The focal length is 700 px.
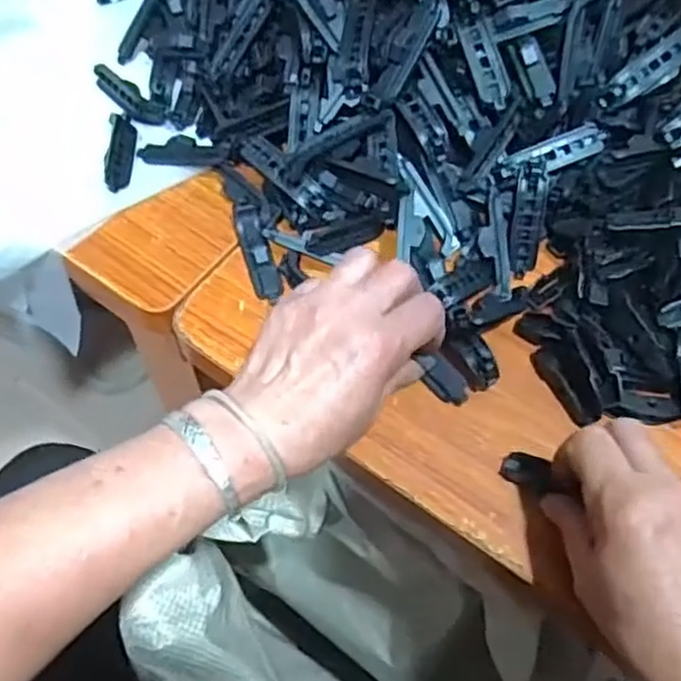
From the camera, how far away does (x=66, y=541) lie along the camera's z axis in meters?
0.288

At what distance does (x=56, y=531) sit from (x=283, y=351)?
5.23 inches

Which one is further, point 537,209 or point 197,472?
point 537,209

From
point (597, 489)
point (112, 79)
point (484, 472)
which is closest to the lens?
point (597, 489)

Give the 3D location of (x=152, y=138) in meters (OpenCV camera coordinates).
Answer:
(-0.138, -0.148, 0.511)

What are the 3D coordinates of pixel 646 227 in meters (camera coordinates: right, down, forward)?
(0.191, -0.071, 0.436)

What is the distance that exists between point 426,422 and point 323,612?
1.105 ft

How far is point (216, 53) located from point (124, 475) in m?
0.312

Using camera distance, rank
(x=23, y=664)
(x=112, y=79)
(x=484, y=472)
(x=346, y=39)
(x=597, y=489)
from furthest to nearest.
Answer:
(x=112, y=79) > (x=346, y=39) > (x=484, y=472) > (x=597, y=489) > (x=23, y=664)

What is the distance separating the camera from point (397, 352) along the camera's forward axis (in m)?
0.348

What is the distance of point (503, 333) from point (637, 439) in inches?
4.84

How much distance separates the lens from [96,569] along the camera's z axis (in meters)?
0.296

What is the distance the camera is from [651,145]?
434 mm

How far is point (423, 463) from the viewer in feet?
1.316

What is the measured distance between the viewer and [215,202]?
0.483 meters

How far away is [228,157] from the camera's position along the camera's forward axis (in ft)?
1.546

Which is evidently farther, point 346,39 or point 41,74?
point 41,74

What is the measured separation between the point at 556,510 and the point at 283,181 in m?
0.259

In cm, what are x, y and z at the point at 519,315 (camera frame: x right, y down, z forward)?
(11.4, -1.6, 44.6)

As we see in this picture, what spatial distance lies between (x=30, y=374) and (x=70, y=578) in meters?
0.845

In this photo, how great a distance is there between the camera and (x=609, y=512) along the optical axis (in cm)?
30.8

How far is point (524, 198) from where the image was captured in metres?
0.440

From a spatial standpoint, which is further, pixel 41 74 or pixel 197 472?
pixel 41 74
